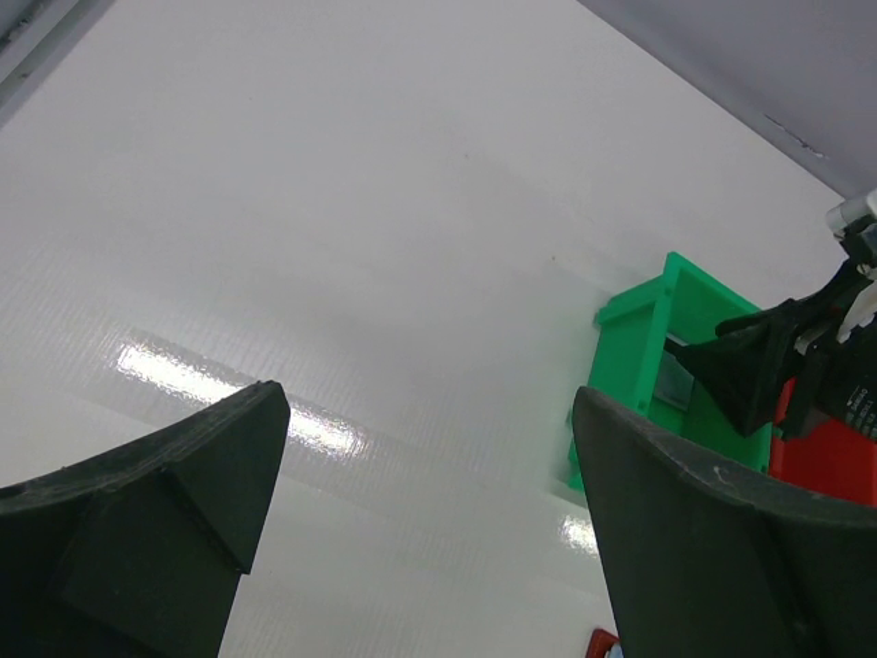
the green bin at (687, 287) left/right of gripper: right
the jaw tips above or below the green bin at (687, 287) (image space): below
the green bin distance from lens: 40.5 cm
